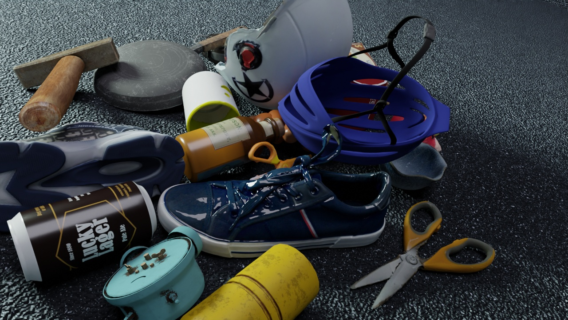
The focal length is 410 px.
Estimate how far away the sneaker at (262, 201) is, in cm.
49.7
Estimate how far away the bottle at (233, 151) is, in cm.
58.1
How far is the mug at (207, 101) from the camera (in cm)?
64.8
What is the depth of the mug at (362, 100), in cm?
76.6
